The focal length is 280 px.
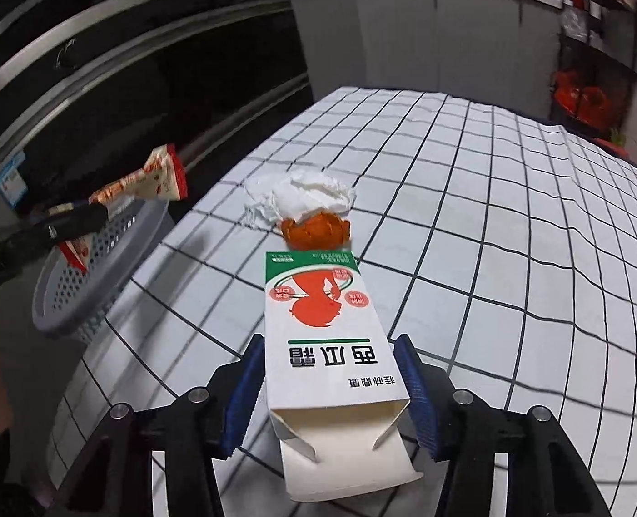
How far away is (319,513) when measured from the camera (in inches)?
3.70

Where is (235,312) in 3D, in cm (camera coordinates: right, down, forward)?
(-5.7, 3.6, 18.2)

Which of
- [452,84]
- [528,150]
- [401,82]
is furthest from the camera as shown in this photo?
[401,82]

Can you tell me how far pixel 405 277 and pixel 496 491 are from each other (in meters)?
0.143

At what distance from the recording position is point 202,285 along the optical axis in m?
0.202

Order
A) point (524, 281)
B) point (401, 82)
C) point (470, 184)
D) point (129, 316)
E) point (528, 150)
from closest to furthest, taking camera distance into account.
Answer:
point (524, 281) < point (129, 316) < point (470, 184) < point (528, 150) < point (401, 82)

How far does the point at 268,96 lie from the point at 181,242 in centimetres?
65.3

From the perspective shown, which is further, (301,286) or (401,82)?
(401,82)

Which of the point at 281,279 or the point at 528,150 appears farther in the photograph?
the point at 528,150

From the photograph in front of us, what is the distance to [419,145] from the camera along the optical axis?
0.273 m

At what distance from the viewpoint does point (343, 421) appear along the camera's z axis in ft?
0.266

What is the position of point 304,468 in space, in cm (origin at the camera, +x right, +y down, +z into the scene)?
(-0.5, 6.5, 6.9)

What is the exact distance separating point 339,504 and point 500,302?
0.149 m

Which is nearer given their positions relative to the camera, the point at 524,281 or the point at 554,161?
the point at 524,281

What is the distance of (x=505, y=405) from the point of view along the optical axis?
4.22 inches

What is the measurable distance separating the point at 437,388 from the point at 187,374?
15.3 centimetres

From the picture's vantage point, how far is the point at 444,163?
247 millimetres

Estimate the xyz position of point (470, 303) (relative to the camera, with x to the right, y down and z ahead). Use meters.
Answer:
(0.093, 0.026, 0.152)

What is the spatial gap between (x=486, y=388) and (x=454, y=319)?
0.046 metres

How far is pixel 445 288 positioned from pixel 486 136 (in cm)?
23.8

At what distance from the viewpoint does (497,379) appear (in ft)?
0.386

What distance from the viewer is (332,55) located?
87.6 centimetres

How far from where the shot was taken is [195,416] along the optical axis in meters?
0.062
